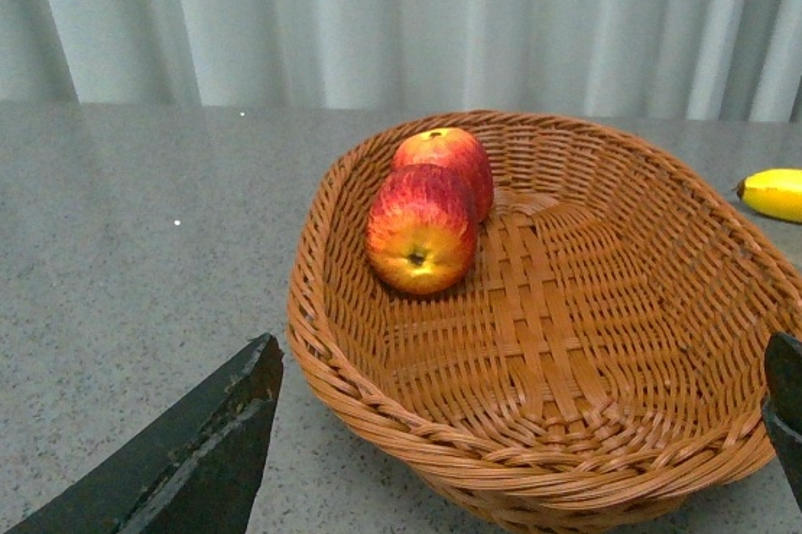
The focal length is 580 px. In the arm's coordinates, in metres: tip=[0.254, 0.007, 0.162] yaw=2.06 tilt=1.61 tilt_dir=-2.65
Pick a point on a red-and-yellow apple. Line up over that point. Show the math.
Red-and-yellow apple: pixel (422, 227)
Going straight down, the gripper lands: below the picture
Error right in the picture ~ -0.028 m
Error up in the picture ~ 0.196 m
Picture right, in the arm's axes = (cos(yaw), sin(yaw)) = (cos(2.06), sin(2.06)) = (-0.470, 0.883)
Picture up, in the arm's axes = (-sin(yaw), cos(yaw)) = (-0.883, -0.470)
Move = error right * picture right + error up * picture up = -0.028 * (-0.470, 0.883) + 0.196 * (-0.883, -0.470) = (-0.160, -0.117) m
Target = tip + move = (0.254, 0.007) + (-0.160, -0.117) = (0.094, -0.110) m
Length of the move = sqrt((-0.160)**2 + (-0.117)**2) = 0.198 m
Lined up before moving (within 0.02 m)? 0.198 >= 0.02, so no
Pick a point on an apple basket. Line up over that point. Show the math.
Apple basket: pixel (572, 390)
Going straight down, the gripper lands: below the picture
Error right in the picture ~ 0.049 m
Error up in the picture ~ 0.130 m
Picture right, in the arm's axes = (cos(yaw), sin(yaw)) = (cos(2.06), sin(2.06)) = (-0.470, 0.883)
Picture up, in the arm's axes = (-sin(yaw), cos(yaw)) = (-0.883, -0.470)
Move = error right * picture right + error up * picture up = 0.049 * (-0.470, 0.883) + 0.130 * (-0.883, -0.470) = (-0.138, -0.018) m
Target = tip + move = (0.254, 0.007) + (-0.138, -0.018) = (0.116, -0.011) m
Length of the move = sqrt((-0.138)**2 + (-0.018)**2) = 0.139 m
Lined up before moving (within 0.02 m)? 0.139 >= 0.02, so no
